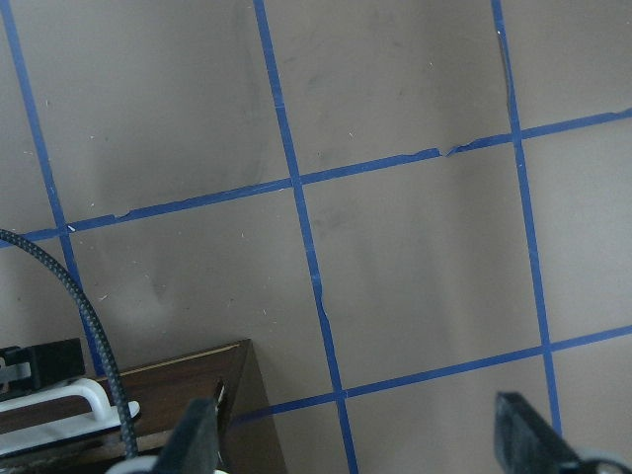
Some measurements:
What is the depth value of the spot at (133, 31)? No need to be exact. It's roughly 18 in from the lens.
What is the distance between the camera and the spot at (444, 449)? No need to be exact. Maybe 20 in.
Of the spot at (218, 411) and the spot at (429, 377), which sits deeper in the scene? The spot at (429, 377), it's more distant.
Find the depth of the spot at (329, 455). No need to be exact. It's roughly 20 in from the lens.
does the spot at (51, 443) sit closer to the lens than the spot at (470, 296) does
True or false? true
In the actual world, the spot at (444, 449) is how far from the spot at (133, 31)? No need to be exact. About 22 in, straight-line.
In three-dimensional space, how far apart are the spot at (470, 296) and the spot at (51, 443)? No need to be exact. ~16 in
